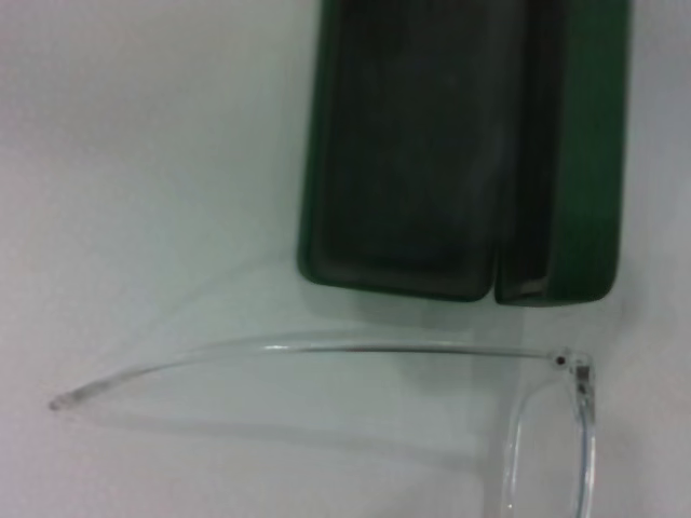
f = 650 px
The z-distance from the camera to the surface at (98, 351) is 0.21 m.
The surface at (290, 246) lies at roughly 0.23 m from the camera.
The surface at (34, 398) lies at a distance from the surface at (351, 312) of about 0.10 m.
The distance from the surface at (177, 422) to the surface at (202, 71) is 0.12 m.
